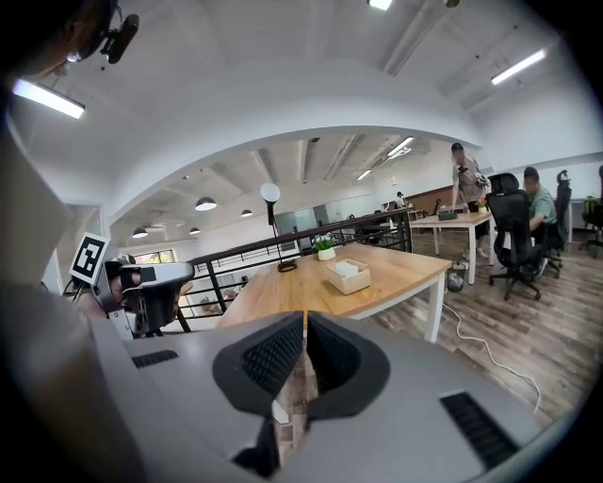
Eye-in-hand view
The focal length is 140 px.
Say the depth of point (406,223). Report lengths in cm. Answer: 162
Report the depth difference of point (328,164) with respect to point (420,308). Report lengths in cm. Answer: 445
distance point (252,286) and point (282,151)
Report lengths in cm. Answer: 472
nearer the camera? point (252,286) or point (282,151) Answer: point (252,286)
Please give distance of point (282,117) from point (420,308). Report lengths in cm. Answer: 264
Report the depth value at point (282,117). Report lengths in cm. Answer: 139
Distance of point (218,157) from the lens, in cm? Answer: 146
